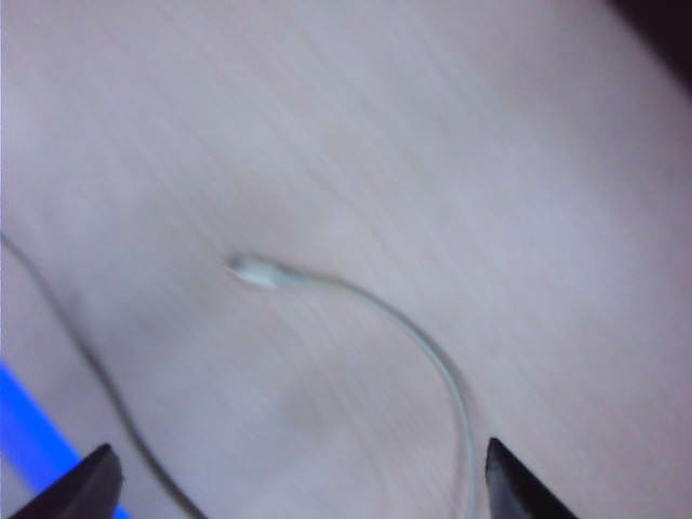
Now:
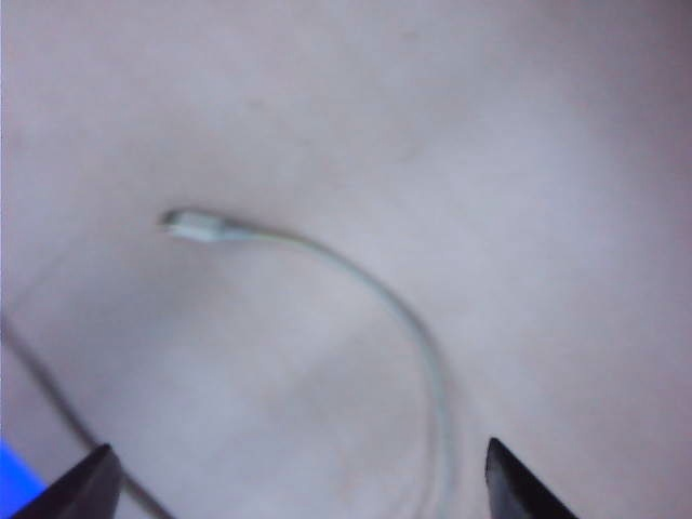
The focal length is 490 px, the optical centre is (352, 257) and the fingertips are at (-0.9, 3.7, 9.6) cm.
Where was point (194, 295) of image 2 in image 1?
[249, 328]
